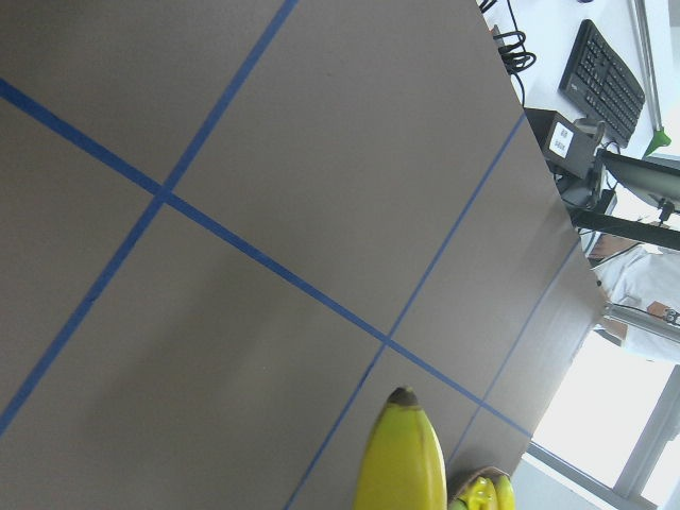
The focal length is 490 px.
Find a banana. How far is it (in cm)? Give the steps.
Position in the image: (400, 443)
Edges: (366, 448), (440, 448)
Span in the image = 440 - 366 = 74 px
Real span: about 2.9 cm
Depth = focal length * real span / span in the image = 490 * 2.9 / 74 = 19.2 cm
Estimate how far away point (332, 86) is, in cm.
49.1
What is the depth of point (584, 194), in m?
1.139
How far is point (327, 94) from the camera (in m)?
0.491
